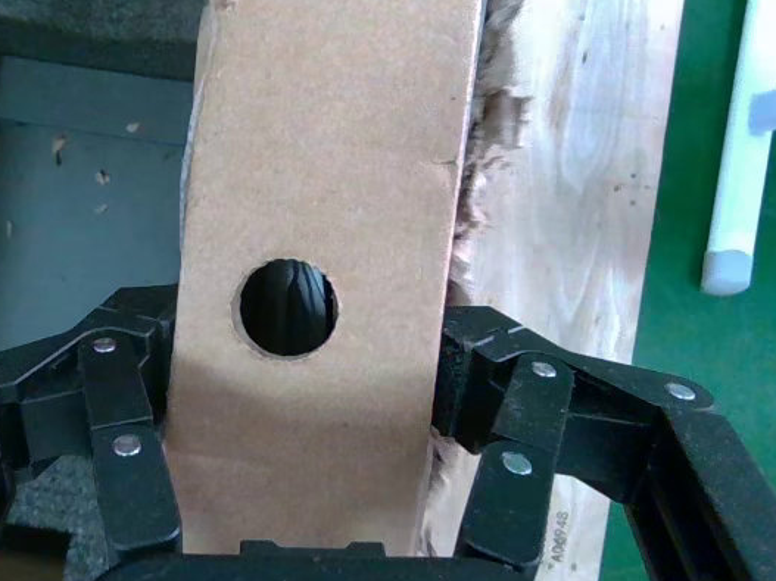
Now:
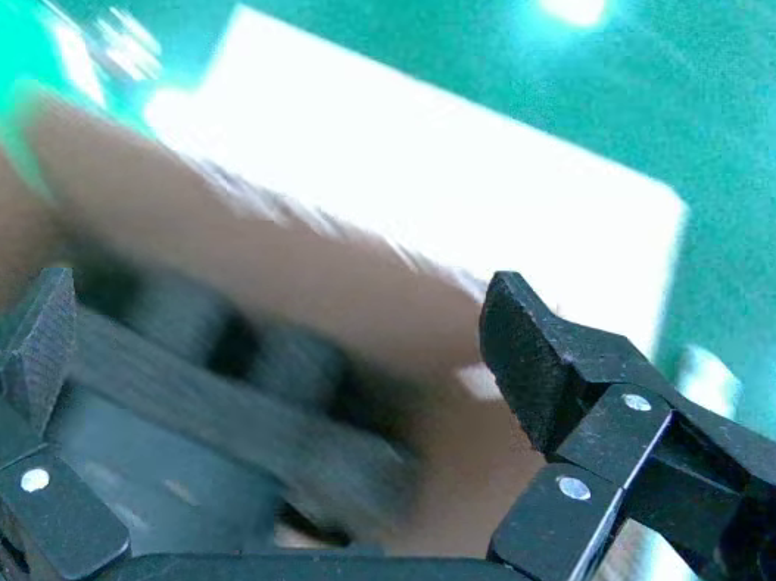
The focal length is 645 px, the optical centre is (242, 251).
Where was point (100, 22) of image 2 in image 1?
out of view
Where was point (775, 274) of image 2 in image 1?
out of view
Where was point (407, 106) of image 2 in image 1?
out of view
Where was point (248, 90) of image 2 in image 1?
out of view
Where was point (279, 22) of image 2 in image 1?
out of view
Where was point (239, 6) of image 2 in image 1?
out of view
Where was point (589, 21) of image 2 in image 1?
out of view
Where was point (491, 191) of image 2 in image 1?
out of view
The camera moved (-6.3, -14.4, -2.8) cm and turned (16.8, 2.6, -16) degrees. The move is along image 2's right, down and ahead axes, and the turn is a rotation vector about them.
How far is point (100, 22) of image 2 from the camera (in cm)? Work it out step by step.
Same point in image 1: out of view, so can't triangulate
Depth by eye ≈ 49.1 cm
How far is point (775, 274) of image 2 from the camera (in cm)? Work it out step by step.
Same point in image 1: out of view, so can't triangulate
Depth by eye ≈ 45.9 cm
